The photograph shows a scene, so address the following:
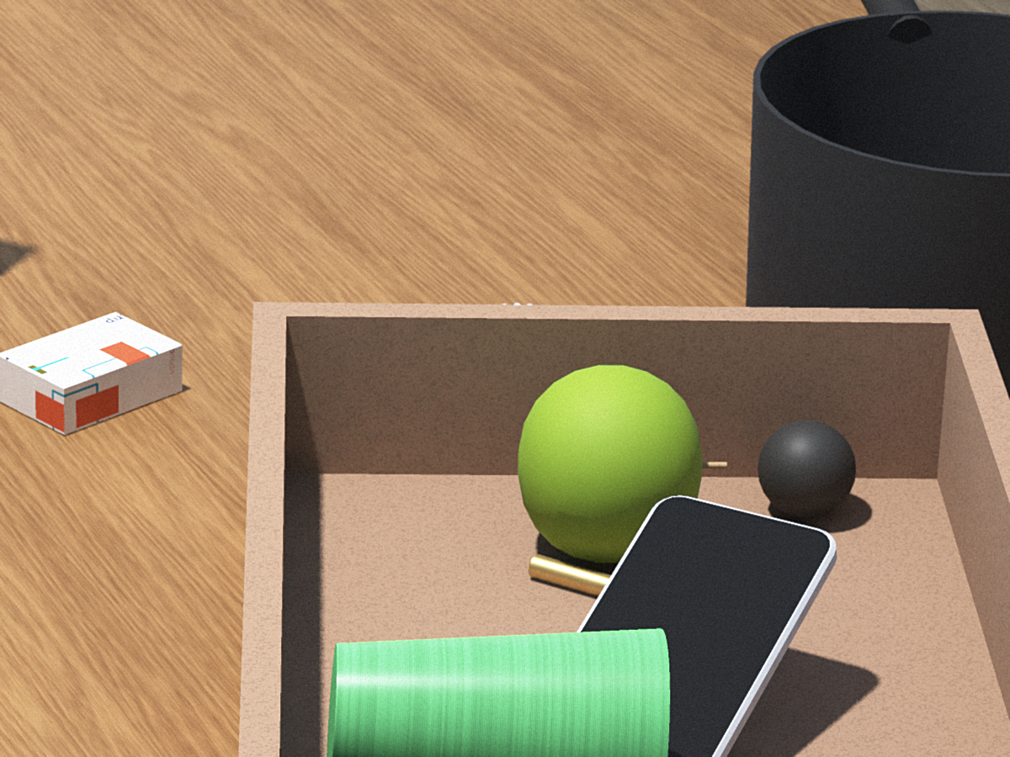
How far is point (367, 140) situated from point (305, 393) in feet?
1.242

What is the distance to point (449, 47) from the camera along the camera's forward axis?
2.180m

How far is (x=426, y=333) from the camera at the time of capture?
1.694 metres

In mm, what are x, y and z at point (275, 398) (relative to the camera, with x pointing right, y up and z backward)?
(-90, -8, -1618)

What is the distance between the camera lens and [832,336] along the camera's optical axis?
1.702 meters

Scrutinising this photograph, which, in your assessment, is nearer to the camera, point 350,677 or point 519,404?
point 350,677

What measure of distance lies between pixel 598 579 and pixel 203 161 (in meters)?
0.482

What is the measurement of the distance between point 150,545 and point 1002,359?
38.3cm

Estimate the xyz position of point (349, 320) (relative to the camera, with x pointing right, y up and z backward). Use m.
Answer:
(-0.063, 0.024, -1.690)

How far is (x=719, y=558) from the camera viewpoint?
1550 millimetres

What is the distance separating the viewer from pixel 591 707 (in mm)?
1405

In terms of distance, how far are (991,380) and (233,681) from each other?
0.330 m

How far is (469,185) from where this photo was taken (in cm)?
201.2

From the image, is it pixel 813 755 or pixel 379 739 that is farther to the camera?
pixel 813 755

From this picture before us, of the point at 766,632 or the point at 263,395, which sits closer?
the point at 766,632

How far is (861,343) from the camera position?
5.591ft

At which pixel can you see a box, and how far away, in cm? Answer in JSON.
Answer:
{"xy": [90, 373], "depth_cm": 175.3}

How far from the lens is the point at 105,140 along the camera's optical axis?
6.726ft
